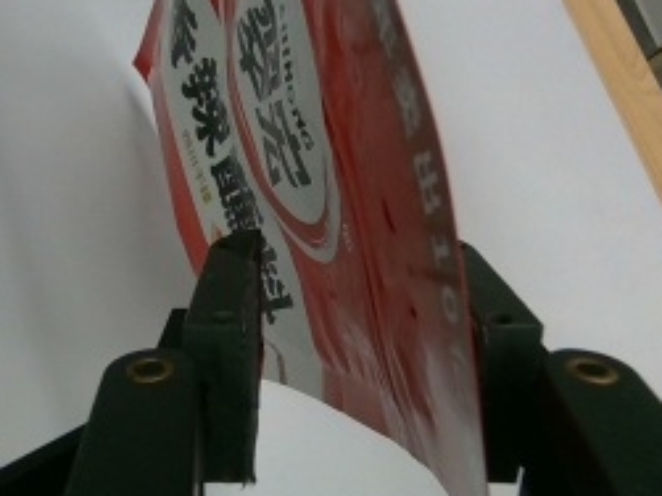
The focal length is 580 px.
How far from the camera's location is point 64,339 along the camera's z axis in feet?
0.78

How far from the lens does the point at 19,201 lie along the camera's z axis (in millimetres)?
245

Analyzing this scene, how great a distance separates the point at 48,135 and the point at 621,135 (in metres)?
0.36

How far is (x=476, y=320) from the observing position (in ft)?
0.26

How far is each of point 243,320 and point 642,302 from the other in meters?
0.35

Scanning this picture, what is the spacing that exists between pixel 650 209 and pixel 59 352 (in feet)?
1.21

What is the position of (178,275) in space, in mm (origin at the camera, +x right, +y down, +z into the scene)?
(-72, 13, 263)

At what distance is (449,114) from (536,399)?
0.984ft

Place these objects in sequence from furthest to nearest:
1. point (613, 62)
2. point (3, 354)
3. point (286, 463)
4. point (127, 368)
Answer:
1. point (613, 62)
2. point (286, 463)
3. point (3, 354)
4. point (127, 368)

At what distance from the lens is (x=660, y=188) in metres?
0.43

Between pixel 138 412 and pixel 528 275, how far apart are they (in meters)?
0.31

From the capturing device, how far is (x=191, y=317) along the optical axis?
0.08m

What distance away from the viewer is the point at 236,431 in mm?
79

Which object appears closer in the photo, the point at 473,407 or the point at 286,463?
the point at 473,407

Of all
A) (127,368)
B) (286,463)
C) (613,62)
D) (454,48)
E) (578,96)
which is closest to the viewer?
(127,368)

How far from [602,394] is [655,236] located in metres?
0.37

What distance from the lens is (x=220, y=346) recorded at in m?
0.08

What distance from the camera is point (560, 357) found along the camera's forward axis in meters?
0.08

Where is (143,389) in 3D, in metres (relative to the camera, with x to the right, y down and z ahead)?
(-0.022, 0.017, 0.067)

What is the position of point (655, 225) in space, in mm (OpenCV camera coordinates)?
(212, -15, 391)

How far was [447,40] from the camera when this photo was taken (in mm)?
372

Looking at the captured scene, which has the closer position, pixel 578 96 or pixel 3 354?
pixel 3 354

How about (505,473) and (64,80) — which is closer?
(505,473)
